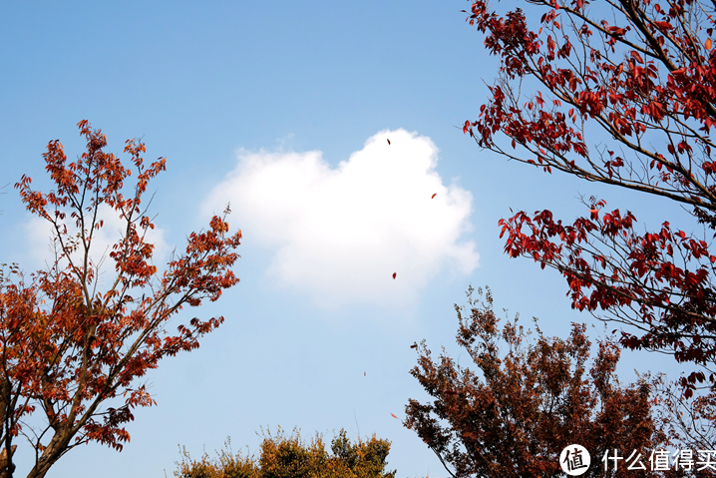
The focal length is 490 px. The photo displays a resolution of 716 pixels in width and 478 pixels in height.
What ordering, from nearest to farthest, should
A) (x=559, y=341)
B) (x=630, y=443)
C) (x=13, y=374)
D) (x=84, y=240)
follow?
(x=13, y=374), (x=84, y=240), (x=630, y=443), (x=559, y=341)

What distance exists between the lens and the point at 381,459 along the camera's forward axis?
62.2ft

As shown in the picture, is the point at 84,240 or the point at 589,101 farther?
the point at 84,240

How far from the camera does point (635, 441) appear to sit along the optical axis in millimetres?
13056

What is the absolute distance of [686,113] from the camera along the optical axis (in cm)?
594

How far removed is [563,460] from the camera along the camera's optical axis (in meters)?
13.0

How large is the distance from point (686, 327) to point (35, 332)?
37.1 ft

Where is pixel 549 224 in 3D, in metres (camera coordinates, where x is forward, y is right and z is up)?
(6.75, 2.67, 0.21)

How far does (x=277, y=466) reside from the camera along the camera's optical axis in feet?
59.9

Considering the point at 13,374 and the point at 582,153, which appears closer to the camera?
the point at 582,153

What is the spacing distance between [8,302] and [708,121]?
38.1 ft

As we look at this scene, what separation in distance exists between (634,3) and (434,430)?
12.8 m

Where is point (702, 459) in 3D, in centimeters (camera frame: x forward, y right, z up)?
(1627, 1157, -740)

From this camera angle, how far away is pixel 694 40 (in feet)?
20.2

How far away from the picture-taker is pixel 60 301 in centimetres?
1038

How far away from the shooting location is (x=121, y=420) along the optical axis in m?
10.4

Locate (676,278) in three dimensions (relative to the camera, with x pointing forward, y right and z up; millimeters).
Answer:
(6191, 4068, -509)

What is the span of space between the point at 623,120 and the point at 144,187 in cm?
1037

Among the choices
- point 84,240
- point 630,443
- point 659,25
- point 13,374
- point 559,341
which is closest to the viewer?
point 659,25

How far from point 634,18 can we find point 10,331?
11.2m

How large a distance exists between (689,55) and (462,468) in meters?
12.3

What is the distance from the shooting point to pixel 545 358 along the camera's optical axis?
14957 mm

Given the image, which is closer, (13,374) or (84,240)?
(13,374)
